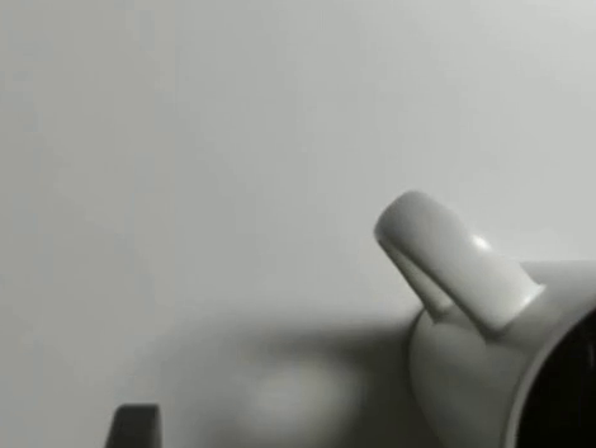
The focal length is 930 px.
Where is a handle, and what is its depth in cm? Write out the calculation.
Location: (458, 276)
Opposite edges: (382, 213), (511, 320)
Apparent span = √((511 - 382)² + (320 - 213)²) = 168 px
Physical span ≈ 4.2 cm
Depth = focal length · physical span / apparent span = 930 · 4.2 / 168 = 23.2 cm
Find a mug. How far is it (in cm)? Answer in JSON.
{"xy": [515, 396], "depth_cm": 19.5}
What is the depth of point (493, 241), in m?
0.315
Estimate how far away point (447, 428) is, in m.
0.265
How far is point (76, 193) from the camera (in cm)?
30.5
